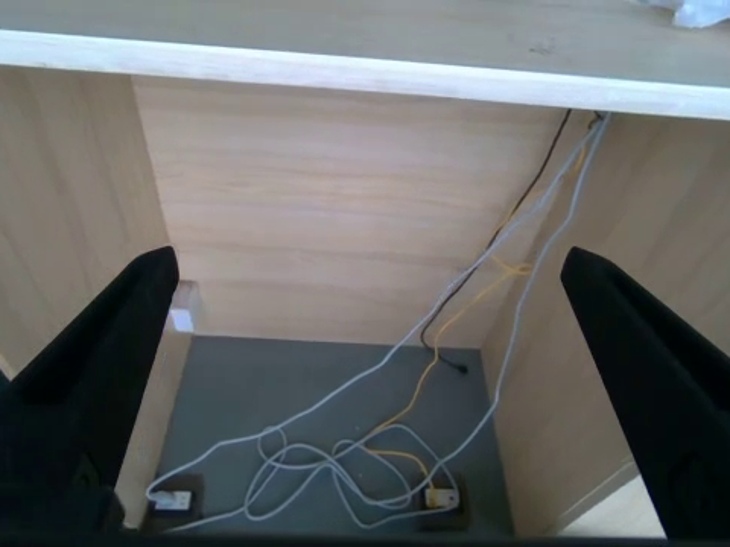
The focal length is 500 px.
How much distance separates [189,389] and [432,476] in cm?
58.8

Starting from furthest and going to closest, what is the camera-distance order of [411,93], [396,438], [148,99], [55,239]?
[396,438]
[148,99]
[55,239]
[411,93]

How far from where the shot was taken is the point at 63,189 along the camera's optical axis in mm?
602

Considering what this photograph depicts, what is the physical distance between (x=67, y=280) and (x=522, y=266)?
2.772ft

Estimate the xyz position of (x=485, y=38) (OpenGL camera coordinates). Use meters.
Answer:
(0.065, 0.128, -0.284)

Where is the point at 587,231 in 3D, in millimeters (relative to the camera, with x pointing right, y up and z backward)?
(368, 69, -871)

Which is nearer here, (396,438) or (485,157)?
(485,157)

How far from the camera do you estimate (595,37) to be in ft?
0.987

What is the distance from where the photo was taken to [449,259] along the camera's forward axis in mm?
1092

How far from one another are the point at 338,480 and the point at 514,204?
2.221 feet

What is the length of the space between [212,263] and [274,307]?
19.0cm

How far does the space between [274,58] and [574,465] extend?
861 millimetres

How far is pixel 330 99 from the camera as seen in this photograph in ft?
2.734

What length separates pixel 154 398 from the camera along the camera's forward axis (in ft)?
3.348

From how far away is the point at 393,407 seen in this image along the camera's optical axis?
1.209 meters

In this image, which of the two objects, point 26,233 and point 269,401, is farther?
point 269,401

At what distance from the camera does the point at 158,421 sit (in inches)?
41.36

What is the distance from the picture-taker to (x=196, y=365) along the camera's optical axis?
48.22 inches

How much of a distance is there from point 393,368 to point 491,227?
450mm

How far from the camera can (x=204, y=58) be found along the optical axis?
0.241m

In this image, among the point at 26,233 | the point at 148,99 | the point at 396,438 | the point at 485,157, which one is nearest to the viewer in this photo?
the point at 26,233

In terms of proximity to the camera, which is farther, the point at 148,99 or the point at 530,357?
the point at 530,357

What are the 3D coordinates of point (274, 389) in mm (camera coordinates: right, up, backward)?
(-216, -278, -1209)
